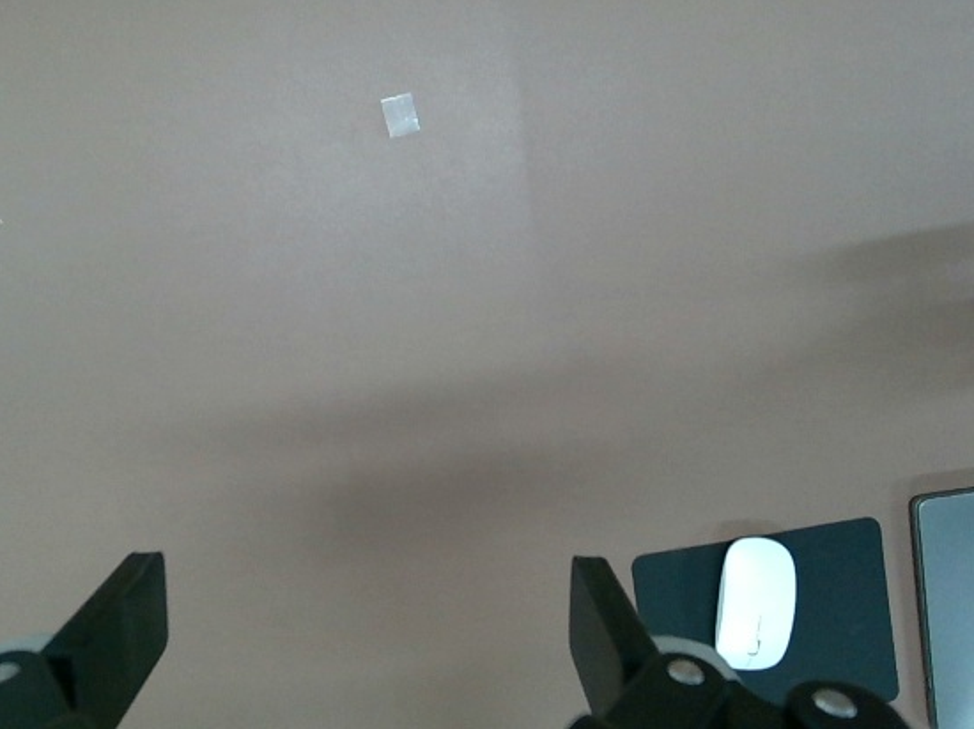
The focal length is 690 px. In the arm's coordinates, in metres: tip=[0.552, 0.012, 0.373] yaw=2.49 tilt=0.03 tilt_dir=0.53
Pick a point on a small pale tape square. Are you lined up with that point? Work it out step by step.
Small pale tape square: pixel (402, 117)
Spot straight below the gripper: (405, 335)
Error right in the picture ≈ 0.001 m
Error up in the picture ≈ 0.168 m
Picture right, in the arm's axes = (cos(yaw), sin(yaw)) = (cos(2.49), sin(2.49)) = (-0.795, 0.606)
Picture up, in the arm's axes = (-sin(yaw), cos(yaw)) = (-0.606, -0.795)
Move = error right * picture right + error up * picture up = 0.001 * (-0.795, 0.606) + 0.168 * (-0.606, -0.795) = (-0.103, -0.133) m
Goal = tip + move = (0.552, 0.012) + (-0.103, -0.133) = (0.449, -0.121) m
Distance to move = sqrt((-0.103)^2 + (-0.133)^2) = 0.168 m
Lined up (within 0.02 m)? 0.168 >= 0.02, so no
